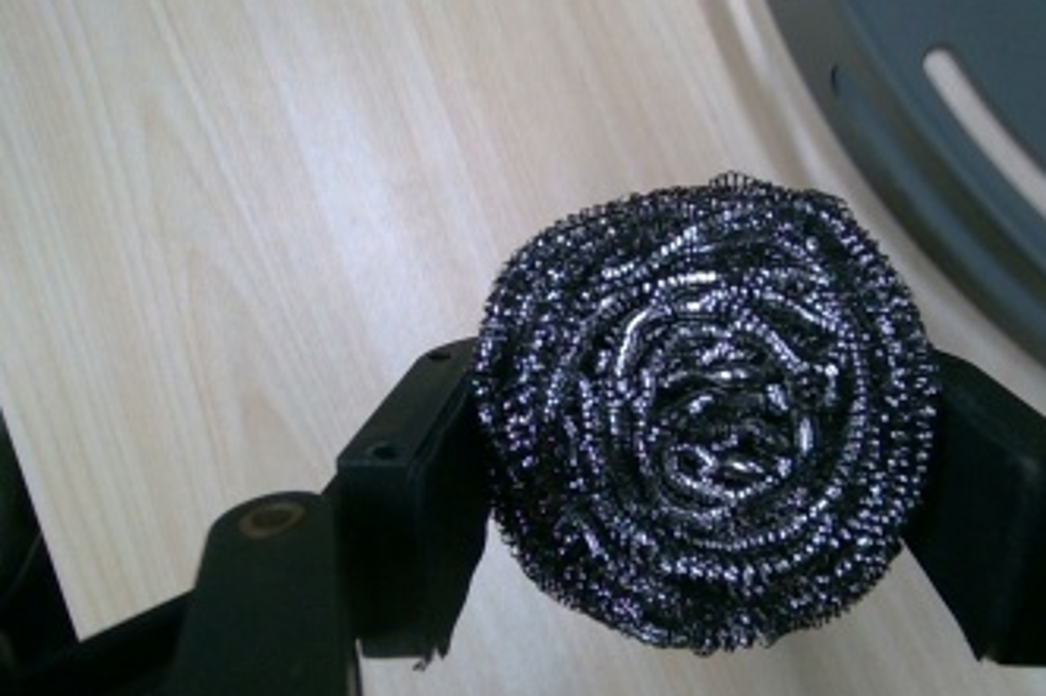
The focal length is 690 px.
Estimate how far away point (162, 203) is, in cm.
18.8
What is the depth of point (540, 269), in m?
0.07
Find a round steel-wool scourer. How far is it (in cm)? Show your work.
Location: (707, 366)
Edges: (669, 190), (751, 642)
Size in the image = √((751 - 669)² + (642 - 190)²) = 459 px
True size ≈ 4.8 cm
Distance from the camera = focal length · true size / size in the image = 690 · 4.8 / 459 = 7.2 cm
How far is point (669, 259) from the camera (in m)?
0.07
